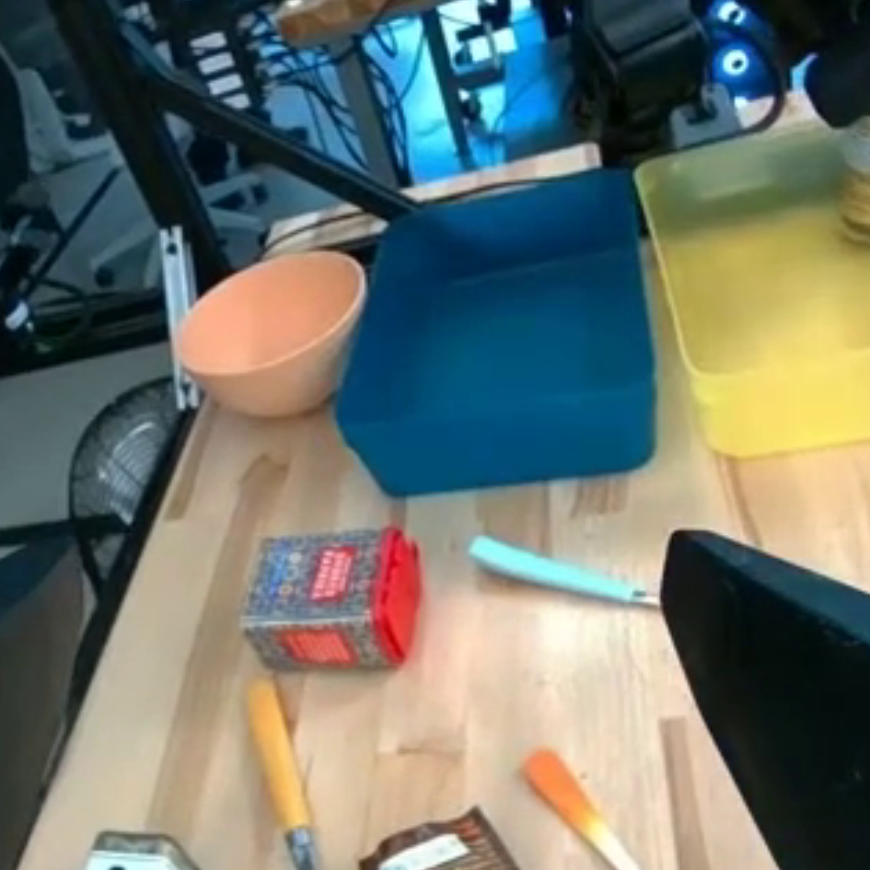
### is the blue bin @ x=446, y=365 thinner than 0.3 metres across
yes

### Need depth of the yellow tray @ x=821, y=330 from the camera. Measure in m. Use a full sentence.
Along the camera's viewing axis, the yellow tray @ x=821, y=330 is 0.546 metres out.

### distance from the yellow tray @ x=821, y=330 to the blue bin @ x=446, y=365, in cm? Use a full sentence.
Measured in 3D, the distance from the yellow tray @ x=821, y=330 to the blue bin @ x=446, y=365 is 24.0 centimetres.

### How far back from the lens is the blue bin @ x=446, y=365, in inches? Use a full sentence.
The blue bin @ x=446, y=365 appears at a camera distance of 25.7 inches.

